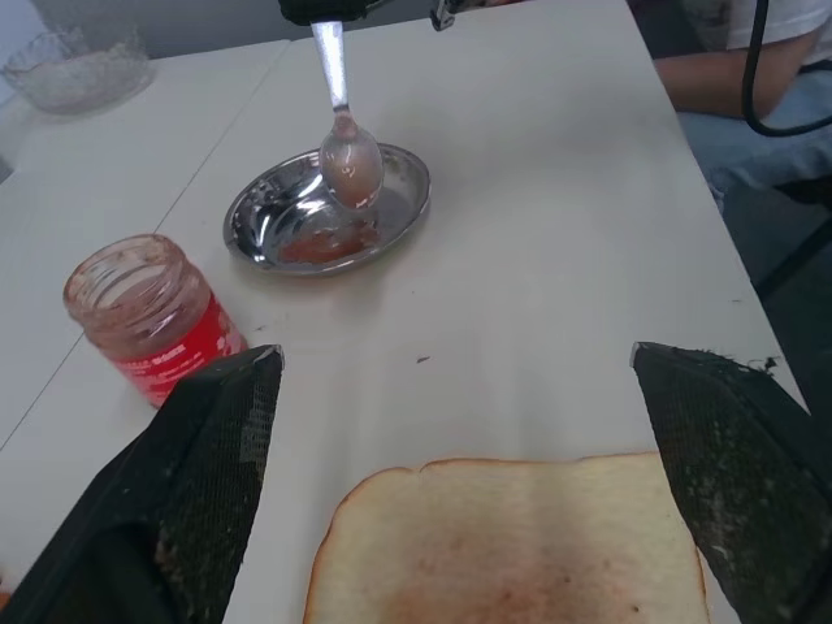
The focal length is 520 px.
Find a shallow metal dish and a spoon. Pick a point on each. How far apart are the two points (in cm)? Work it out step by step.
Shallow metal dish: pixel (287, 202), depth ≈ 36.2 cm
Spoon: pixel (351, 155), depth ≈ 28.1 cm
Difference in the image plane ≈ 5.6 cm
Depth difference = 36.2 - 28.1 = 8.1 cm
Total distance = sqrt(difference in the image plane^2 + depth difference^2) = sqrt(5.6^2 + 8.1^2) = 9.8 cm
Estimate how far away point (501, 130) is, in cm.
40.0
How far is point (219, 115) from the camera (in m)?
0.52
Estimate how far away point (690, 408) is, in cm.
8.1
